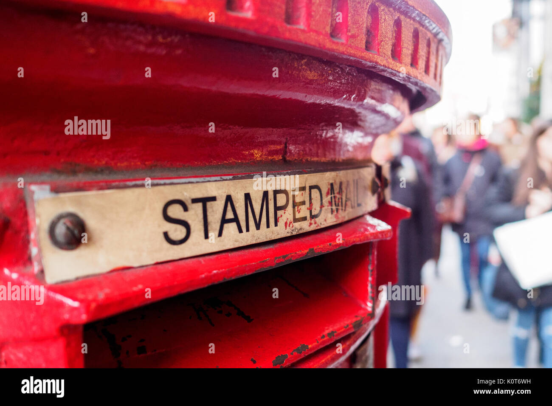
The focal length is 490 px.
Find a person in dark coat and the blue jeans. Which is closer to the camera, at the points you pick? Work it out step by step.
Person in dark coat: at (407, 241), depth ~ 304.4 cm
Blue jeans: at (467, 259), depth ~ 438.1 cm
Compare the depths: 304.4 < 438.1
Closer to the camera: person in dark coat
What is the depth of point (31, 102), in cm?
98.0
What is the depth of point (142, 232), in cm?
101.3
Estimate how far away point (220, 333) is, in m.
1.223
